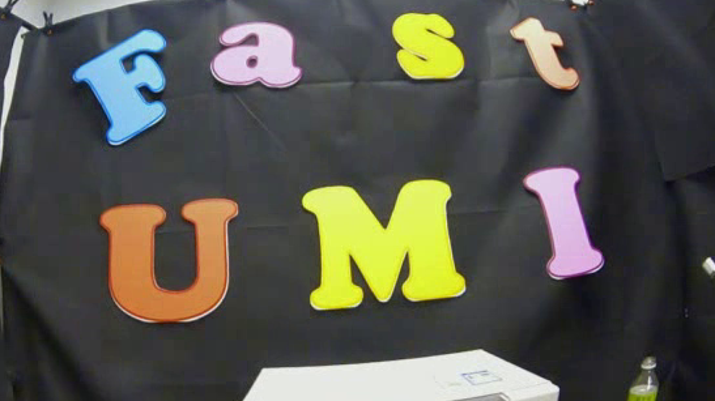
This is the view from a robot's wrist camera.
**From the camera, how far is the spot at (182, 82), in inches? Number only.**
36.0

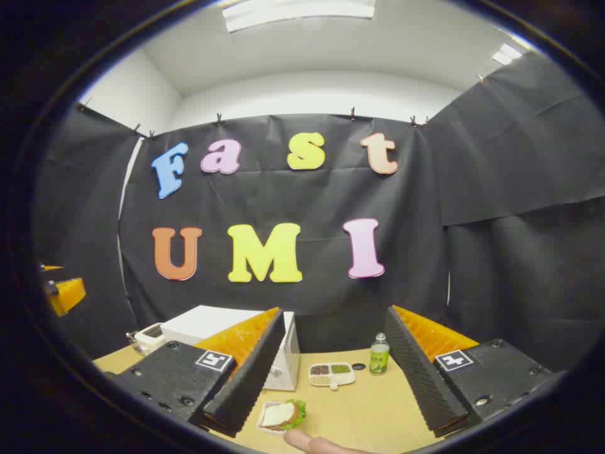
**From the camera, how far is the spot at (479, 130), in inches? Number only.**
19.2

